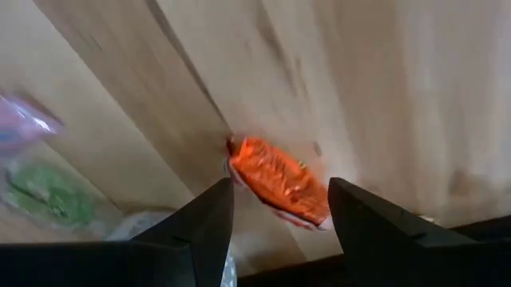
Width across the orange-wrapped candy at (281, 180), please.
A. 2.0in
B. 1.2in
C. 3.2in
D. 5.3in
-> B.
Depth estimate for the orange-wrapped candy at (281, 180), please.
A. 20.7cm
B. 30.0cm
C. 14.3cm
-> C.
